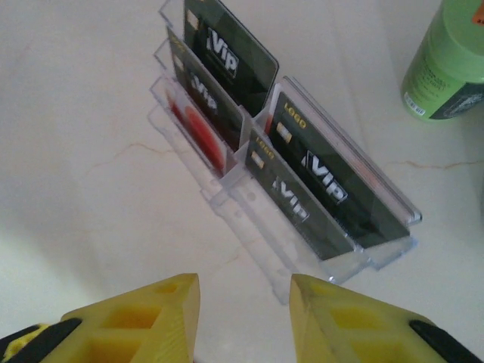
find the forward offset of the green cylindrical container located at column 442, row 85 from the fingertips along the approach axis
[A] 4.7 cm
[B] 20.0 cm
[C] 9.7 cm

C

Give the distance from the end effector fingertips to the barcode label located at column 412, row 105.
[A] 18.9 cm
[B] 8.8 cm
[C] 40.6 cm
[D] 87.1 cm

A

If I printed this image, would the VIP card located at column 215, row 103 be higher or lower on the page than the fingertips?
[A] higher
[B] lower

A

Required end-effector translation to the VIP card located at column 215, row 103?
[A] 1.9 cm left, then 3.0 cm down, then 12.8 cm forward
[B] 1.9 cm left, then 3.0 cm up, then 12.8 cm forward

B

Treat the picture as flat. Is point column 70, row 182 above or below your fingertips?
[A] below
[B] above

B

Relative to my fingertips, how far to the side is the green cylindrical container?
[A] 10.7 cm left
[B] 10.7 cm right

B

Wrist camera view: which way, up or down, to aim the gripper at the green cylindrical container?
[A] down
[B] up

B

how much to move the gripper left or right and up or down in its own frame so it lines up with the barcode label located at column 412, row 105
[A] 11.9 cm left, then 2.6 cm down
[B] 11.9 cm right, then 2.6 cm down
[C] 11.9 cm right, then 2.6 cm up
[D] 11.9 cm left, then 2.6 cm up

C

